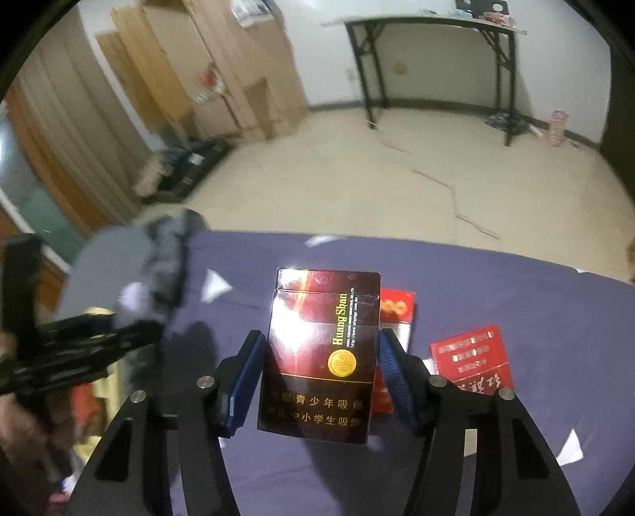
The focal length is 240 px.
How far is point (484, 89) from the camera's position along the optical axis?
1.083m

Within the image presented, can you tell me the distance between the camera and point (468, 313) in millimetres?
212

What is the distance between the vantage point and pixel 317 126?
1.543 m

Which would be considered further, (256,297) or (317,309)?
(256,297)

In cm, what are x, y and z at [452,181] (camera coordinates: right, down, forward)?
(63.3, -40.6, 99.2)

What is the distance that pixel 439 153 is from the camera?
111.8 cm

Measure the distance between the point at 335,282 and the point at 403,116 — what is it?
174.5cm

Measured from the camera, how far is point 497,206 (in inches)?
33.76

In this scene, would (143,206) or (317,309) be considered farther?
(143,206)

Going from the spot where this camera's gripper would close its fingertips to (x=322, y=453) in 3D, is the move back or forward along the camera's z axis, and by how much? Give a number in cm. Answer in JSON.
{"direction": "forward", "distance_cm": 5.4}

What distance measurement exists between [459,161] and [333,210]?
0.741 m

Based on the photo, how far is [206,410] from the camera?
6.5 cm

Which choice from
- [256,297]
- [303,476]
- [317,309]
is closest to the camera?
[317,309]

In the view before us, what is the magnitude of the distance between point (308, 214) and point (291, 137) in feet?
2.659

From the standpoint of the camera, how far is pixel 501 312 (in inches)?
7.83

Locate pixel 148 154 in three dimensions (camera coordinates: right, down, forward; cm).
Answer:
(-143.4, -94.6, 152.8)

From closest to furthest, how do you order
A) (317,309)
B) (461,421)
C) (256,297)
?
(461,421)
(317,309)
(256,297)

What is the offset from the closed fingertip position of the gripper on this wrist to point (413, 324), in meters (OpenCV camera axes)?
(0.091, 0.020, 0.095)

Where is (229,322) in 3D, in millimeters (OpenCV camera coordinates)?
(-113, 69, 290)

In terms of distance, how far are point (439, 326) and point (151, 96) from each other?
6.567ft

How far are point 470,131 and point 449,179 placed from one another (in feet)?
1.907

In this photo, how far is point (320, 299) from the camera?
12.0 centimetres

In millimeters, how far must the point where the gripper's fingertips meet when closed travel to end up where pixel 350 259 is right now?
171

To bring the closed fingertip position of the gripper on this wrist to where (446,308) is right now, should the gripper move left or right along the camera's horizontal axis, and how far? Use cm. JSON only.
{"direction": "right", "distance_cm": 12.8}

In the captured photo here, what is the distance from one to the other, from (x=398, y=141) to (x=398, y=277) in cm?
128.7

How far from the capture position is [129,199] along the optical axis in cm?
144.5

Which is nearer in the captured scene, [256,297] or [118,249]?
[256,297]
